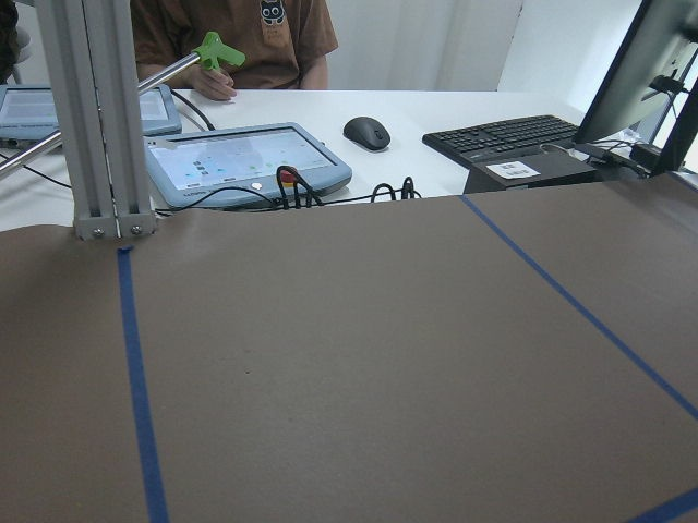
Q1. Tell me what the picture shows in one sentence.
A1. The picture shows an empty brown work surface with blue tape lines in front of a white desk with computer equipment and a person partly in view.

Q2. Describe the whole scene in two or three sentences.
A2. A brown-covered surface marked with strips of blue tape fills the foreground, with a metal post standing at its far edge on the left. Behind it is a white table holding blue-framed tablet-like devices, a black mouse, a black keyboard and part of a monitor. A person in a brown shirt is at the far side of the table, near a metal rod with a green piece on its end.

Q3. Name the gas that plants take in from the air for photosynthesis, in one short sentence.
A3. Plants take in carbon dioxide for photosynthesis.

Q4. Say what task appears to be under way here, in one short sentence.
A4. Someone seems to be setting up or operating equipment at a desk beside an empty taped-off work surface.

Q5. Tell me how far into the scene the keyboard @ x=506, y=136 sits, measured from the camera.
A5. about 108 cm

Q6. Can you tell how far the surface at x=546, y=124 is from the camera?
A6. about 117 cm

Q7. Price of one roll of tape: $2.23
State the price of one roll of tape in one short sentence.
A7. One roll of tape costs $2.23.

